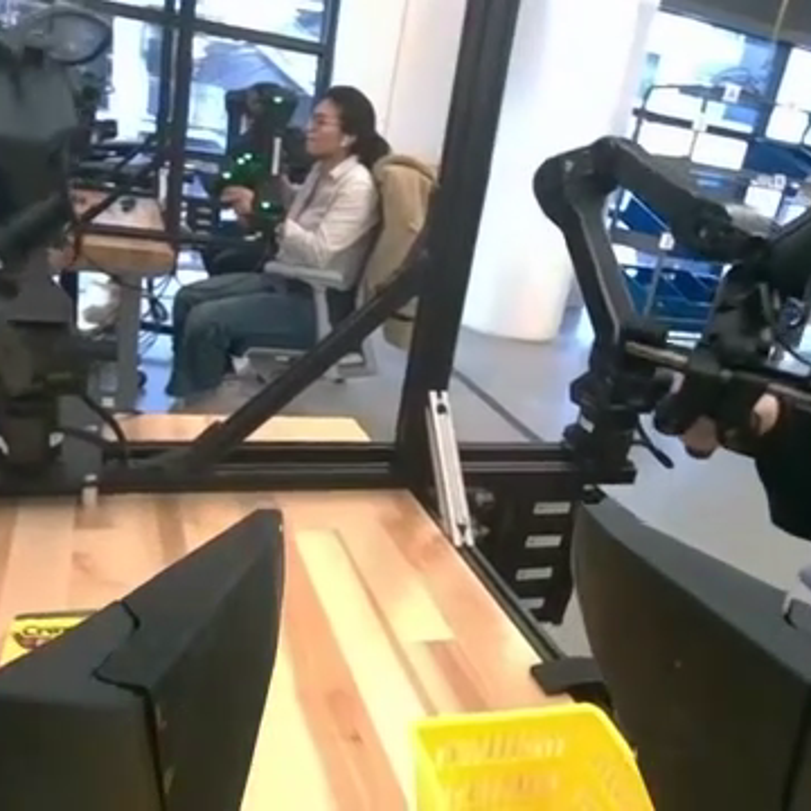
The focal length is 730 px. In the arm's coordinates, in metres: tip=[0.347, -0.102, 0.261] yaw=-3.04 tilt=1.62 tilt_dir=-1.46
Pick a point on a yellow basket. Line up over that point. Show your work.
Yellow basket: pixel (519, 758)
Spot straight below the gripper: below the picture
Offset right in the picture: about 0.099 m
Offset up in the picture: about 0.219 m
Picture right, in the arm's axes = (cos(yaw), sin(yaw)) = (cos(-3.04), sin(-3.04)) = (-0.995, -0.101)
Picture up, in the arm's axes = (-sin(yaw), cos(yaw)) = (0.101, -0.995)
Move = offset right * picture right + offset up * picture up = 0.099 * (-0.995, -0.101) + 0.219 * (0.101, -0.995) = (-0.076, -0.228) m
New position = tip + move = (0.347, -0.102) + (-0.076, -0.228) = (0.271, -0.330) m
Length of the move = sqrt((-0.076)^2 + (-0.228)^2) = 0.240 m
Lined up already (within 0.02 m)? 0.240 >= 0.02, so no
